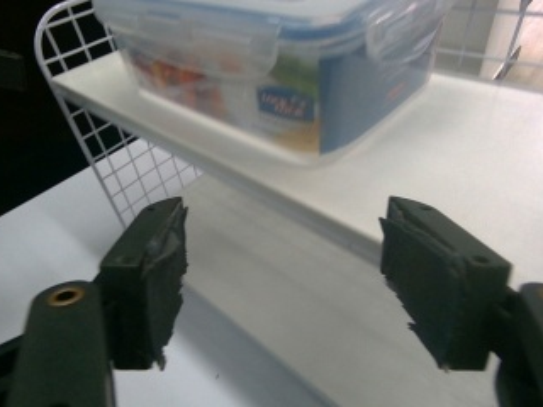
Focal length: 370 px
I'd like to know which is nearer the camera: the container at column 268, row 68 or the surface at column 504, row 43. The container at column 268, row 68.
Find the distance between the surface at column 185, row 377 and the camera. 0.313 metres.
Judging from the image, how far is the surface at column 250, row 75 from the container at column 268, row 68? 0.015 metres.
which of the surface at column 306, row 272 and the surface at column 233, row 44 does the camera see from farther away The surface at column 306, row 272.
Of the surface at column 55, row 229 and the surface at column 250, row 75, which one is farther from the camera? The surface at column 55, row 229.
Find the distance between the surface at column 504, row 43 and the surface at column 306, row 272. 1.716 metres.
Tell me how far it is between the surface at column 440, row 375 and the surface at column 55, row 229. 0.461 metres.
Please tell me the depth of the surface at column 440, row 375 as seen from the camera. 0.281 metres.
